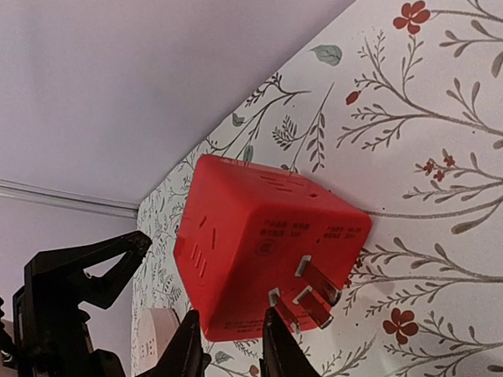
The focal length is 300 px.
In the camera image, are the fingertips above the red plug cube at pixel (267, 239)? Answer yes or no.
No

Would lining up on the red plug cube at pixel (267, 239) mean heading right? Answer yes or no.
Yes

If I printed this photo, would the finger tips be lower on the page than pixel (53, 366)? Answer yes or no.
No

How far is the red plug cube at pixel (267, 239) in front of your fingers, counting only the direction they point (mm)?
11mm

